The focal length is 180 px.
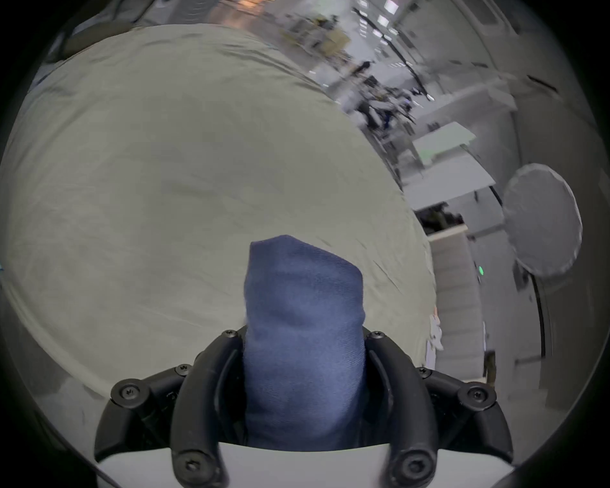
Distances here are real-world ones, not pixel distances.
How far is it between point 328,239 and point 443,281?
1.266m

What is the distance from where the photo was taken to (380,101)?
9.719 feet

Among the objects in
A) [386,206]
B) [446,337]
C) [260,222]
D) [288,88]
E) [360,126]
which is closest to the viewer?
[260,222]

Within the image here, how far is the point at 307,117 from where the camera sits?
45.6 centimetres

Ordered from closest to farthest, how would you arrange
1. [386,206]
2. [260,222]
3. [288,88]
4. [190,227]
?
[190,227], [260,222], [288,88], [386,206]

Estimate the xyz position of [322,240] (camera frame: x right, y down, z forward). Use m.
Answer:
(0.032, -0.007, 0.333)

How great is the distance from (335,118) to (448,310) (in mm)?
1344

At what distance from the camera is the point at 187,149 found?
194mm

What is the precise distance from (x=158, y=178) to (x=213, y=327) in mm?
181

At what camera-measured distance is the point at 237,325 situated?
185mm

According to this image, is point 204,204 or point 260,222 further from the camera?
point 260,222

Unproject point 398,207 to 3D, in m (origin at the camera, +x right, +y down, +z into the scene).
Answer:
(0.488, -0.191, 0.864)

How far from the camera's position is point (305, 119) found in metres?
0.444

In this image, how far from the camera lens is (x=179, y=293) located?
0.501 feet

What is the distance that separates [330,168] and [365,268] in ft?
0.867

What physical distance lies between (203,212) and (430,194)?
351.0cm

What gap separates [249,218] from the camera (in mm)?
238

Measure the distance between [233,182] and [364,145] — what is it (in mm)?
786

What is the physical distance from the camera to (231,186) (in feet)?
0.757

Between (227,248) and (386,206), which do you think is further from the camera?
(386,206)

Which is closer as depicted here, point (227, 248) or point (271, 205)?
point (227, 248)

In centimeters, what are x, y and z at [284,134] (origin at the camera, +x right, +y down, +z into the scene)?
(-4.5, -23.6, 34.8)

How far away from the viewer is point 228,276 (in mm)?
196
